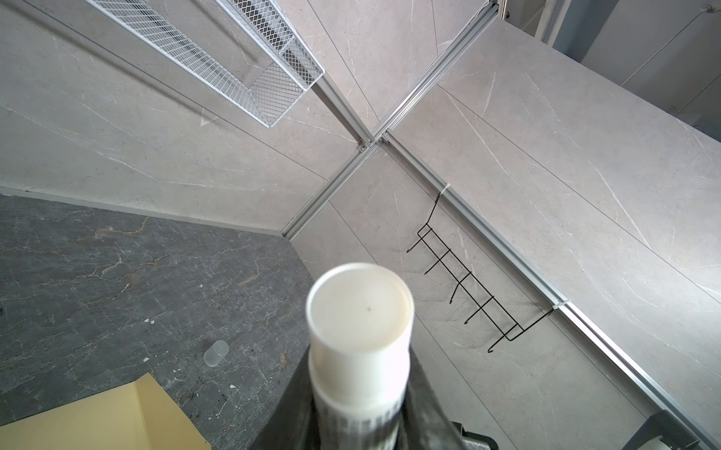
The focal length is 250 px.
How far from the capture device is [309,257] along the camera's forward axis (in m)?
0.886

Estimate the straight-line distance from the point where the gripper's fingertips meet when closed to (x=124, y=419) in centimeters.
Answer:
34.9

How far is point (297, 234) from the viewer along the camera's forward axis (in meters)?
0.915

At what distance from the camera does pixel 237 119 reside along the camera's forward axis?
0.507 m

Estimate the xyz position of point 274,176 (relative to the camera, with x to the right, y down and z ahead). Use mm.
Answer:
(-232, -94, 683)

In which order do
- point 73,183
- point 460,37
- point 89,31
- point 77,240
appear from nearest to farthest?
point 89,31, point 77,240, point 73,183, point 460,37

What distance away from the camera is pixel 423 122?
807 mm

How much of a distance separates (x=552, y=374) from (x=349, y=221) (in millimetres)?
639

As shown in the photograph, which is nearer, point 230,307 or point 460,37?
point 230,307

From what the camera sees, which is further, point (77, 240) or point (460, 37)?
point (460, 37)

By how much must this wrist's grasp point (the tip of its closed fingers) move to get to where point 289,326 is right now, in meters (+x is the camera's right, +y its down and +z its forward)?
(-0.158, 0.189, 0.473)

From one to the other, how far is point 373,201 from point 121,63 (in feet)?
2.066

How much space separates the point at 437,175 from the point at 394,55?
12.70 inches

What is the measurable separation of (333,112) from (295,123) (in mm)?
111

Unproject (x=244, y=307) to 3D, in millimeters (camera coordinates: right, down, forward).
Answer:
(-233, 178, 505)

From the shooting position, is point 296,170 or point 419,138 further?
point 419,138

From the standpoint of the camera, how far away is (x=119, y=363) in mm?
302

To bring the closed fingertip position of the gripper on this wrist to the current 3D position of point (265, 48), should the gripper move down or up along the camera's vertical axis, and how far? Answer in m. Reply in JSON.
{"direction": "up", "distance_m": 0.248}

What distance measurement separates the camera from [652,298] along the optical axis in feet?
1.765

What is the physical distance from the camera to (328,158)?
2.558ft

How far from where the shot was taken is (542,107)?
680 mm

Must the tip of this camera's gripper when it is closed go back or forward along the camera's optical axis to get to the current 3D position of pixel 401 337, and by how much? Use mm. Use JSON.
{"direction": "back", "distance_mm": 42}

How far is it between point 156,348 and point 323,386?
41.1 cm

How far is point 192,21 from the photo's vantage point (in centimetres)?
36.3

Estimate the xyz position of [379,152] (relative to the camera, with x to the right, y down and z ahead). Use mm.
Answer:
(66, -192, 846)

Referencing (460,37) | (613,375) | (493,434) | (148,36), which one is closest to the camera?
(148,36)

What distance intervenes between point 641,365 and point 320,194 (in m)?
0.882
